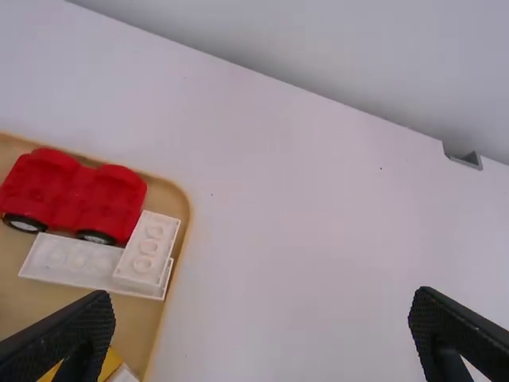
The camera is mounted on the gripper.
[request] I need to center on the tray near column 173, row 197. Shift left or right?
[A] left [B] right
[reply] A
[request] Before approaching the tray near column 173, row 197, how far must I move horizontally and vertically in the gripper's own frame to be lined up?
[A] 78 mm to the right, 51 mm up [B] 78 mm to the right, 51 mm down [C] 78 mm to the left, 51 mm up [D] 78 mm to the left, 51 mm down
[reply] D
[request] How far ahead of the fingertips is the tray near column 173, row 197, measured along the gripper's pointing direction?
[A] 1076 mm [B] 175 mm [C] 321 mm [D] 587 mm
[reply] B
